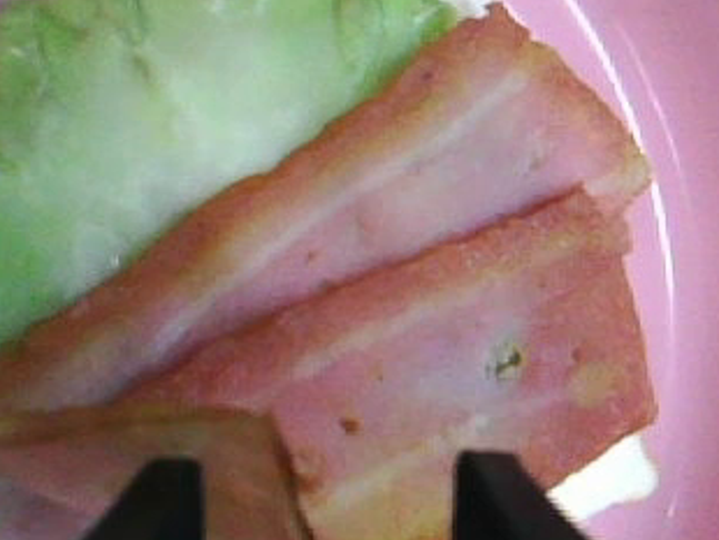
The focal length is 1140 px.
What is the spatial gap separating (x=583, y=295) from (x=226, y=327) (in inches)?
2.50

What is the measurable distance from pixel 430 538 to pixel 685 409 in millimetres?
87

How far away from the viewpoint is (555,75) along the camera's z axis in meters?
0.188

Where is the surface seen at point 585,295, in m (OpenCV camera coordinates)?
(0.037, 0.004, 0.190)

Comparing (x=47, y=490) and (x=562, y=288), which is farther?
(x=562, y=288)

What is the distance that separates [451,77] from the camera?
17.9 cm

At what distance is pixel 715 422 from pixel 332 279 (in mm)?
103

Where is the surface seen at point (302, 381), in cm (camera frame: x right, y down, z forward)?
(-0.8, 1.6, 16.0)

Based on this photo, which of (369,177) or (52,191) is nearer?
(52,191)

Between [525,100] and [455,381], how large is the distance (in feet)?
0.155

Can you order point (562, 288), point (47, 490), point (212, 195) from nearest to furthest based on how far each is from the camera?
point (47, 490) → point (212, 195) → point (562, 288)

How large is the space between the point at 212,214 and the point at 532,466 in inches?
2.57

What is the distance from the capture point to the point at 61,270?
0.491ft

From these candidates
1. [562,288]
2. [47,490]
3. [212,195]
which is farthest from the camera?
[562,288]

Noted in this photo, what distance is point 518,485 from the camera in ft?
0.358

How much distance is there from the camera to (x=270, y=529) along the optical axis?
0.133m

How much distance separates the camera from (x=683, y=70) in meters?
0.223

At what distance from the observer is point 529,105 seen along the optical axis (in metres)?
0.186

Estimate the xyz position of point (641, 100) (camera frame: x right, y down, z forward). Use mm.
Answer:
(55, -33, 226)

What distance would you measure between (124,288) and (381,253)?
42mm

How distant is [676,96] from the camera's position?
8.86 inches

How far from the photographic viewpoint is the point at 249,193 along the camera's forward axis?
16.3cm
